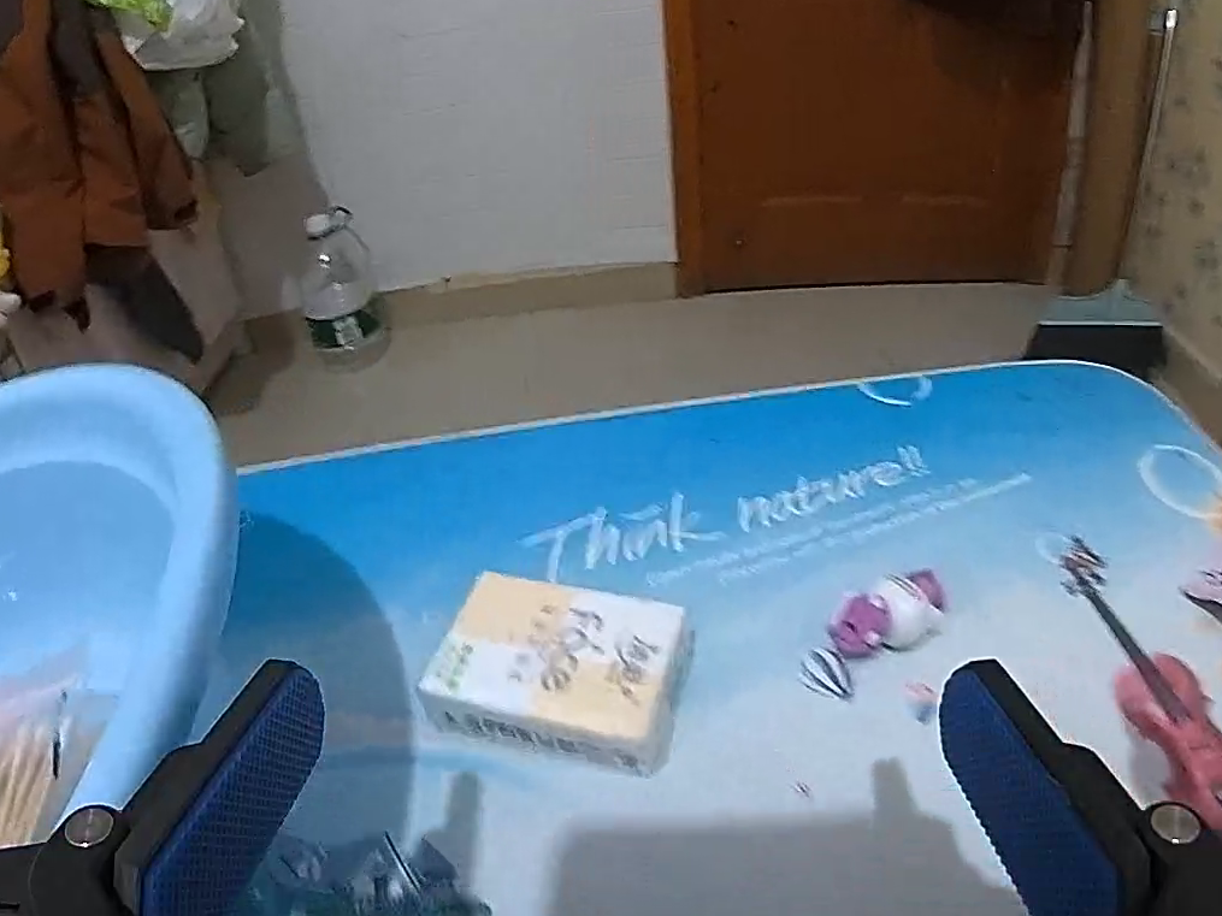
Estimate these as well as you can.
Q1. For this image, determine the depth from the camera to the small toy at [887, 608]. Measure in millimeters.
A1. That's 202 millimeters.

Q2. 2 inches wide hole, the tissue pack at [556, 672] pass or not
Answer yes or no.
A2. No

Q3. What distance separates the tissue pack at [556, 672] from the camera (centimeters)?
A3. 18.6 centimeters from the camera.

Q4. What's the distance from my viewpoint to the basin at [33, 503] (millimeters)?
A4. 196 millimeters.

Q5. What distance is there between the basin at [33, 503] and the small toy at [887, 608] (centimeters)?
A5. About 28.6 centimeters, straight-line.

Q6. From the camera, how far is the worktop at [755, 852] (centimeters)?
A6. Depth: 16.3 centimeters.

